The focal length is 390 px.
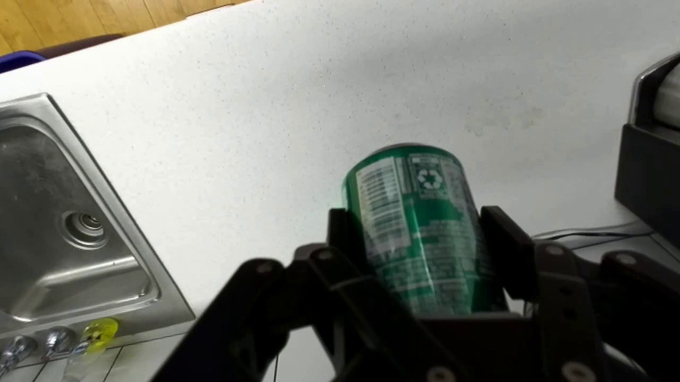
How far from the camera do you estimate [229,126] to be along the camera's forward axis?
2.193 feet

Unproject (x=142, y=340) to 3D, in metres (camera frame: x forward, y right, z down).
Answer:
(0.916, -0.474, 0.363)

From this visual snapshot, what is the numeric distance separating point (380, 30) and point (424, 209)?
1.720 feet

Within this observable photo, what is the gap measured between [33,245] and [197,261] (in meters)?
0.437

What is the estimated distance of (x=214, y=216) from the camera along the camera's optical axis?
76.1 cm

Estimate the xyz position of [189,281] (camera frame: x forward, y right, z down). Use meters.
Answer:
(0.842, -0.334, 0.206)

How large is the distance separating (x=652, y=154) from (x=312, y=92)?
0.580m

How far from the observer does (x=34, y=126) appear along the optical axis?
0.655 metres

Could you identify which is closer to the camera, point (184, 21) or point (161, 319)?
point (184, 21)

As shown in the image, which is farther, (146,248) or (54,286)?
(54,286)

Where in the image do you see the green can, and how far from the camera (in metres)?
(415, 212), 0.138 metres

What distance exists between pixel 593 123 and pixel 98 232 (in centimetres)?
109.2

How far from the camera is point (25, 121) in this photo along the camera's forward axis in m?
0.649

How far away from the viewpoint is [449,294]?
0.401ft

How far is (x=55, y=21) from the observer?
132.9 cm

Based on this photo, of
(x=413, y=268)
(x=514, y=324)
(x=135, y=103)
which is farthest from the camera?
(x=135, y=103)

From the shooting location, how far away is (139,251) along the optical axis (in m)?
0.796

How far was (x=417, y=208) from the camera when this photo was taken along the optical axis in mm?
139
